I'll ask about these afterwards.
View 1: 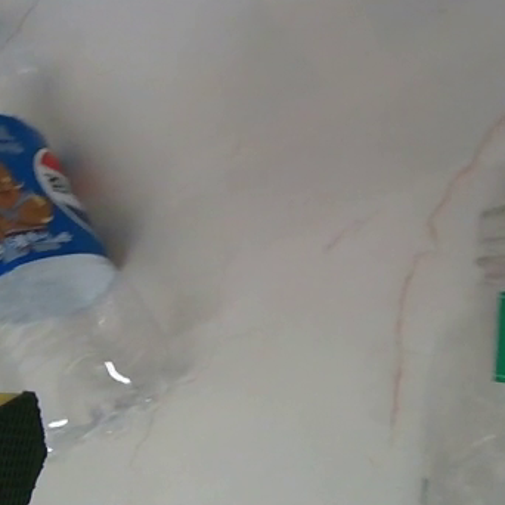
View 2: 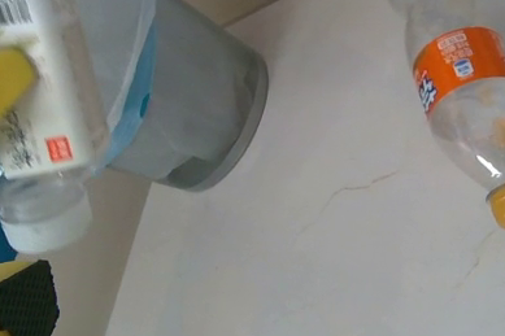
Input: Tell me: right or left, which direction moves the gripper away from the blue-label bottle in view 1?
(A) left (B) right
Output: B
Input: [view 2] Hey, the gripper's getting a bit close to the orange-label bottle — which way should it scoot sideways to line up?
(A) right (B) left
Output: A
